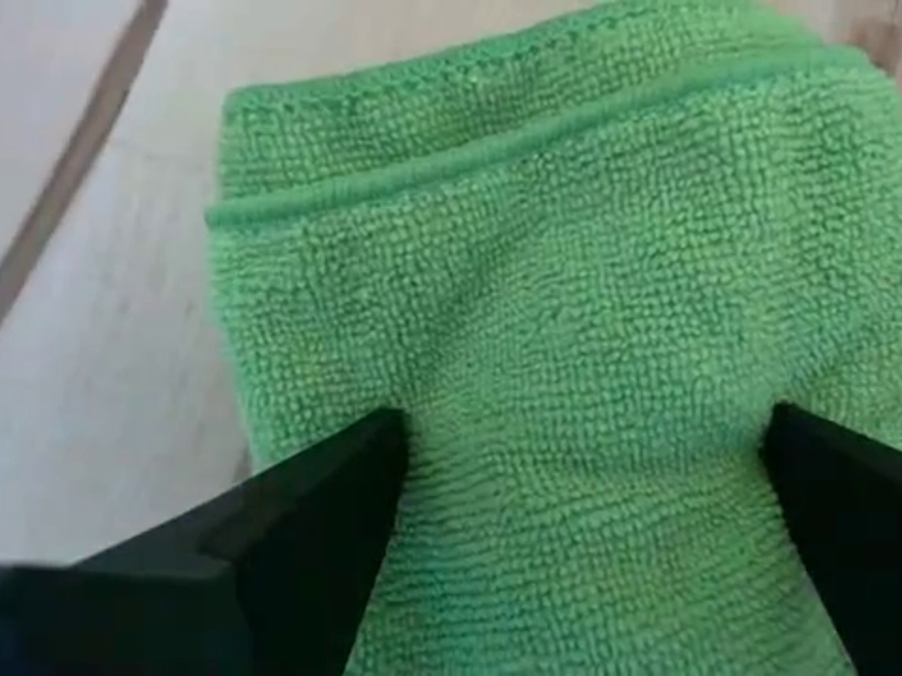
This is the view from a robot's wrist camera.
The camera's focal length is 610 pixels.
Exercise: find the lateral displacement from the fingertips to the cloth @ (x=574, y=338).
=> left: 0.2 inches
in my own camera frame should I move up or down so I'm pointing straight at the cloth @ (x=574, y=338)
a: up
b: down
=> a
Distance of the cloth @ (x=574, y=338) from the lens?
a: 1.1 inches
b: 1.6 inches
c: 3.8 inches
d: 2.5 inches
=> c
